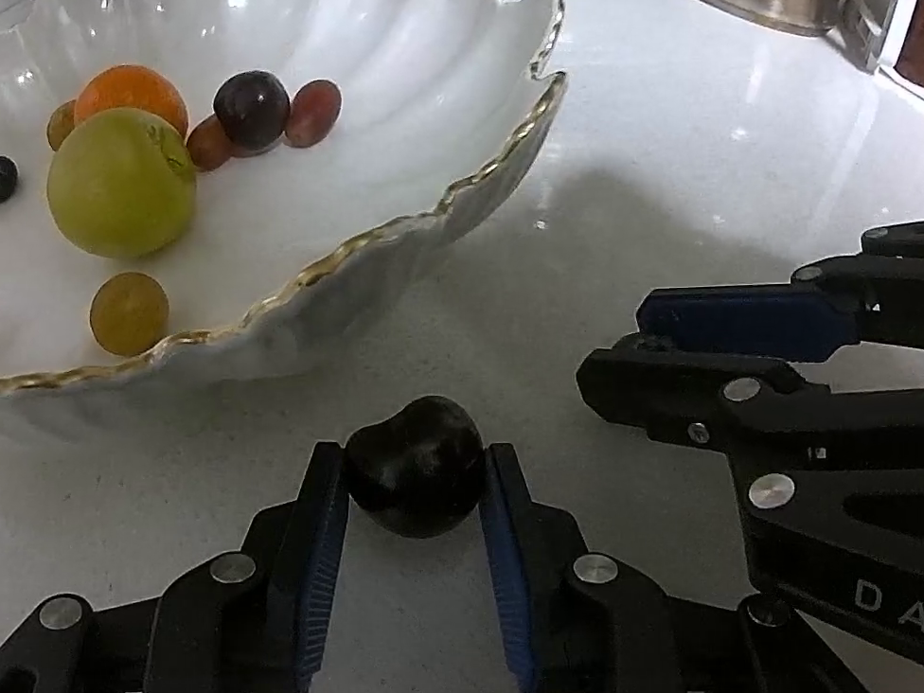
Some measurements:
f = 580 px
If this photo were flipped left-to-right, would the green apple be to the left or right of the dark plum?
Right

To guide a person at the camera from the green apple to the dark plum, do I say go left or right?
Right

